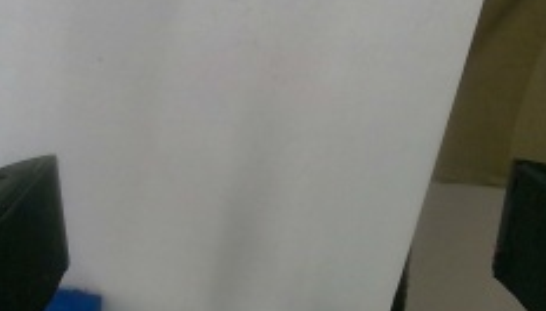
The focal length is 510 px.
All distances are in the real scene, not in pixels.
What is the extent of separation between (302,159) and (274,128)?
19mm

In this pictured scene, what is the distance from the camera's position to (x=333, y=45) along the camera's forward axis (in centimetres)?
21.9

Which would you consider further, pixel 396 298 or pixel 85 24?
pixel 396 298

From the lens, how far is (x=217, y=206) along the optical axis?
0.234 metres

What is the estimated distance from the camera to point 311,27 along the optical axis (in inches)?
8.53

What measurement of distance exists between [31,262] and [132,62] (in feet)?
0.493

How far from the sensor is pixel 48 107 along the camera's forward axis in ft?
0.719

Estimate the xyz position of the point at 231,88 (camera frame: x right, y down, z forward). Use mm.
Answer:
(-18, -29, 221)

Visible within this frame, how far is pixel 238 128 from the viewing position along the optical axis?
225 millimetres

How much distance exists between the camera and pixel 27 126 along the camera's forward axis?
8.70 inches

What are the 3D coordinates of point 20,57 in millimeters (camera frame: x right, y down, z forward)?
(-111, -43, 214)

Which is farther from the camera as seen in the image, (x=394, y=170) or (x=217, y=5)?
(x=394, y=170)

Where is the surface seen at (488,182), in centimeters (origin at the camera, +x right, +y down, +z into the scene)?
(14.4, 1.8, 35.7)

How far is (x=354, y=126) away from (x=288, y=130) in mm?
29

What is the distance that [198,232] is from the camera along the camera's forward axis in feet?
0.776

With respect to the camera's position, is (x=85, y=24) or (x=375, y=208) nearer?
(x=85, y=24)

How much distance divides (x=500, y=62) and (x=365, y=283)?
16.3 cm

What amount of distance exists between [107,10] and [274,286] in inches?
5.76

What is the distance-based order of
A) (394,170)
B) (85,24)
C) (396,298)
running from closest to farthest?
(85,24) < (394,170) < (396,298)

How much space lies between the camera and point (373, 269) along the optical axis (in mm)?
245

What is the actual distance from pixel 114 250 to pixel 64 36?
0.101 m

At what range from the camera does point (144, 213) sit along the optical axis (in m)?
0.233

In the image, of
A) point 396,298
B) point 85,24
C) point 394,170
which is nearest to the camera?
point 85,24
